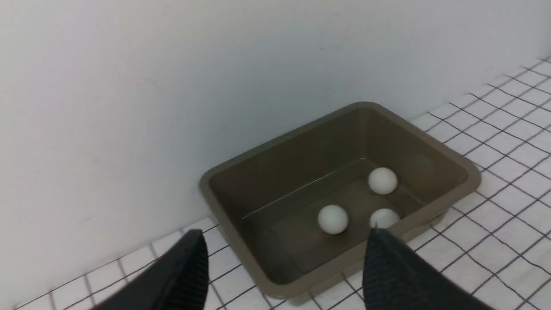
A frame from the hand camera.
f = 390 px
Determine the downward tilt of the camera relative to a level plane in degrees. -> 40°
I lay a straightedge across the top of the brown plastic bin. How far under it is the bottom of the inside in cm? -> 9.3 centimetres
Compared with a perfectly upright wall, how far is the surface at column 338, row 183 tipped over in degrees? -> 90°
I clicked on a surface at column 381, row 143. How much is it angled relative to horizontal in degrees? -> 83°
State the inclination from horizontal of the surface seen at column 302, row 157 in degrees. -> 85°
